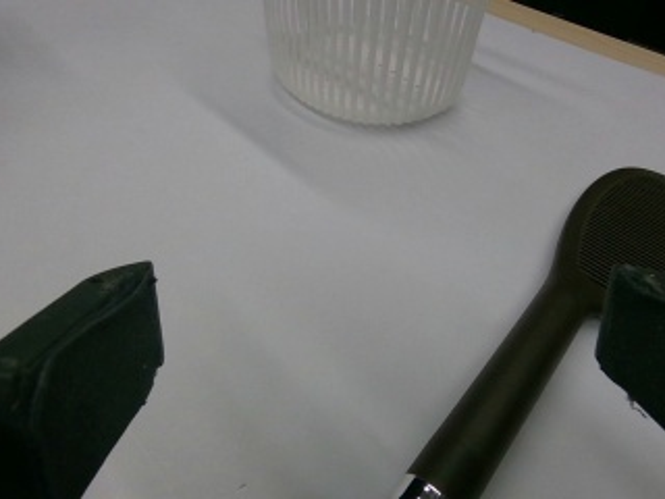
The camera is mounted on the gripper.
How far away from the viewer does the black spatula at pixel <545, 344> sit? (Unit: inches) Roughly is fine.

6 inches

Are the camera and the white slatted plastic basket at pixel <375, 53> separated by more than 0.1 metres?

yes

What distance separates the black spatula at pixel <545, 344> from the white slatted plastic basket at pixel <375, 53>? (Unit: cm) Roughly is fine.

15 centimetres

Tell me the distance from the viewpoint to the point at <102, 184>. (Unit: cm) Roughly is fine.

22 centimetres

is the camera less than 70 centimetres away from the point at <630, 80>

yes

